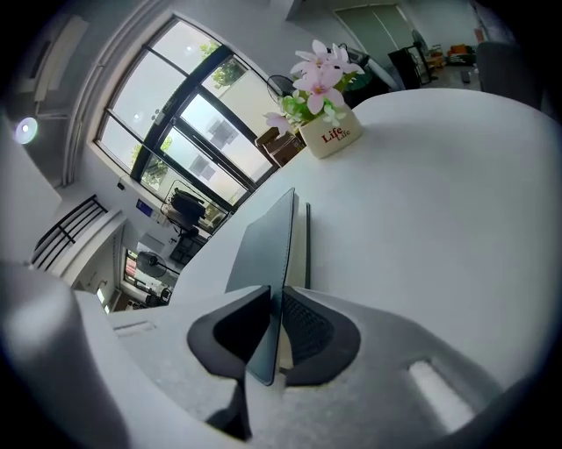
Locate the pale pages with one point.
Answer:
(300,250)

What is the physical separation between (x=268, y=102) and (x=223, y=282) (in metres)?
3.100

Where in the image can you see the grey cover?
[262, 250]

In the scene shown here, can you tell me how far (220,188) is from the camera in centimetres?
295.4

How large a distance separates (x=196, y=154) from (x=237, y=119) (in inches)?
44.98

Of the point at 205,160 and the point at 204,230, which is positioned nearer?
the point at 205,160

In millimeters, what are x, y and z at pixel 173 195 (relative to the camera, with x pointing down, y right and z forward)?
(-518, -2135, 2301)

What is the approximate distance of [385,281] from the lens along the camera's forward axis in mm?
86

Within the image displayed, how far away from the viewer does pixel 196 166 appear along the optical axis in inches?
100.55

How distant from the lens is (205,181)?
2.777 metres

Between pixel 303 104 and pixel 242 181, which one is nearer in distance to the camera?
pixel 303 104

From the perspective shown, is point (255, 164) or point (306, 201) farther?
point (255, 164)

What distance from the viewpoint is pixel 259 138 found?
2.094 m

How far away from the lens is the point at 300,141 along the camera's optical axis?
1892 millimetres

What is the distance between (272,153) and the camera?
2107 mm

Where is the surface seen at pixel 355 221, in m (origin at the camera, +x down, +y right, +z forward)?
(0.000, 0.086, 0.134)

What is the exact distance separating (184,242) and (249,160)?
8.587 feet

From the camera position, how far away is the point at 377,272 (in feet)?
0.307

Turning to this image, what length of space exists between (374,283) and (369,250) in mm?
31
